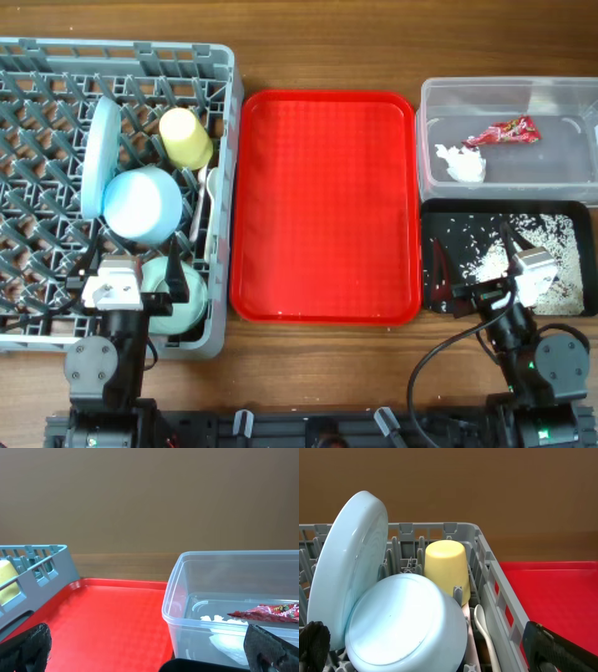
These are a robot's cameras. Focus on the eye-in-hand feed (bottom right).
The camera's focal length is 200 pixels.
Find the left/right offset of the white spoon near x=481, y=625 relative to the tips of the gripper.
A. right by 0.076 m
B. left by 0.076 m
A
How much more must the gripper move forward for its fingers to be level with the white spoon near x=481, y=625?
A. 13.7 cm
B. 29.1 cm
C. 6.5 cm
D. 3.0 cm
A
